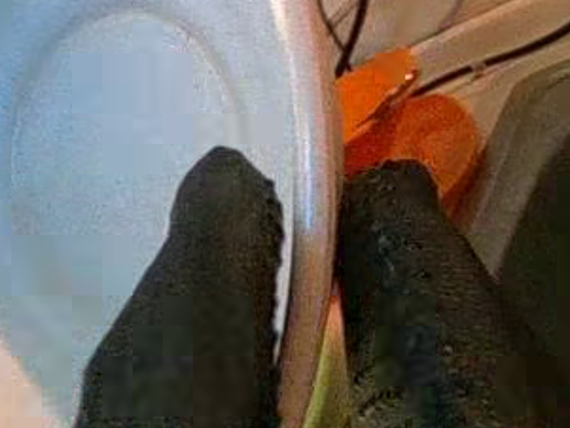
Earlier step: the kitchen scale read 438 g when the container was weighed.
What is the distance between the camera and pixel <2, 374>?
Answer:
6.9 in
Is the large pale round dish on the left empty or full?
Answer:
It looks empty
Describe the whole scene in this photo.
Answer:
Two dark, textured gripper fingers reach in from the bottom of a blurry close-up view. On the left is a large, pale, round dish or basin, with its rim running between the fingers. Behind the right finger are bright orange objects, with dark cables and a grey-edged dark item nearby.
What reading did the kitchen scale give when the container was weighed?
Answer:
438 g
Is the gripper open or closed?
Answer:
The gripper is open, with a gap between its two fingers.
